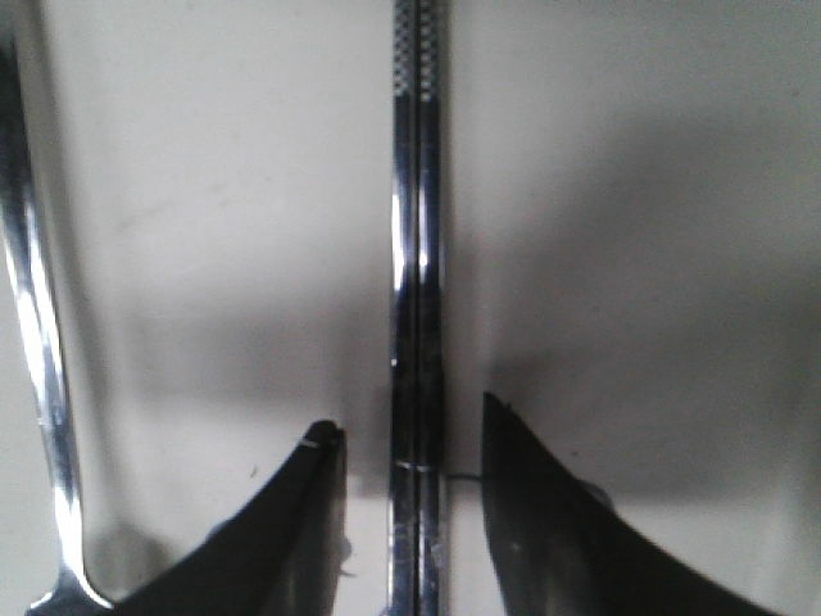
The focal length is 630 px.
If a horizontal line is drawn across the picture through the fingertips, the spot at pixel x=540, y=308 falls above it.
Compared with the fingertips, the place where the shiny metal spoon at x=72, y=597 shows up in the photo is lower.
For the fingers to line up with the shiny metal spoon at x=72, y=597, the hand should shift 0.070 meters left.
